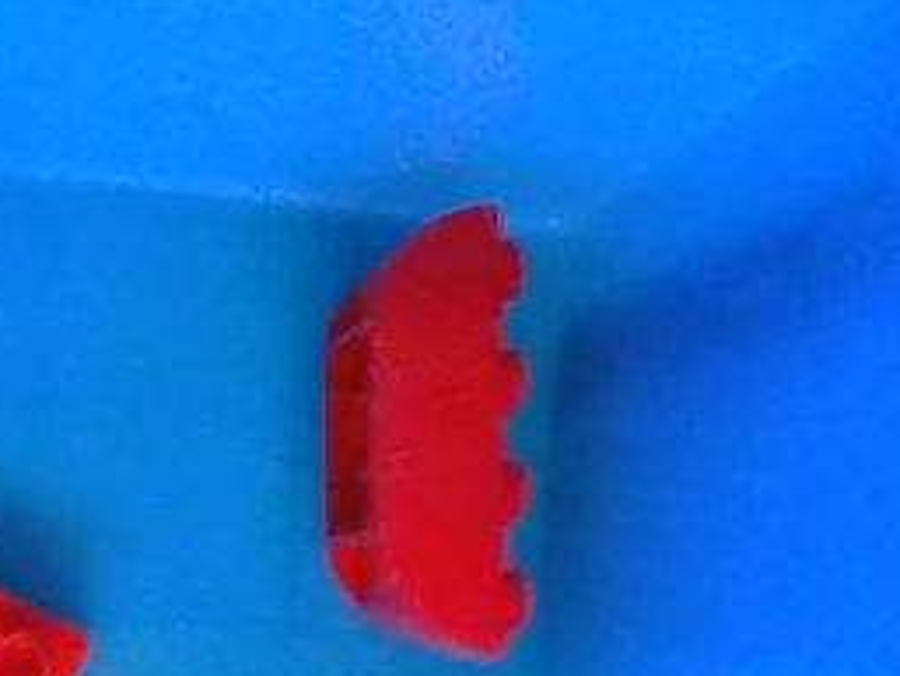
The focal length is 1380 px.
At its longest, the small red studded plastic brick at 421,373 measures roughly 57 mm.
